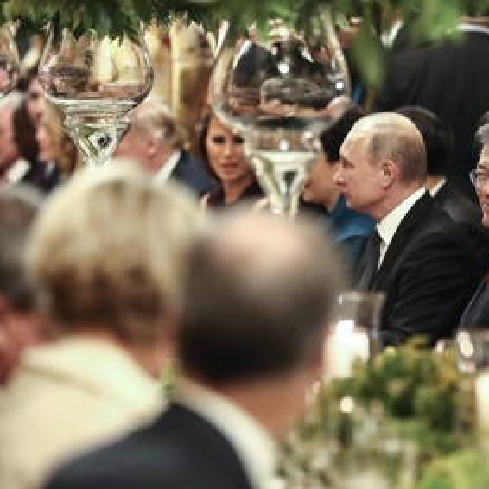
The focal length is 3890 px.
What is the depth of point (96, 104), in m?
10.179
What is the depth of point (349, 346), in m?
8.021
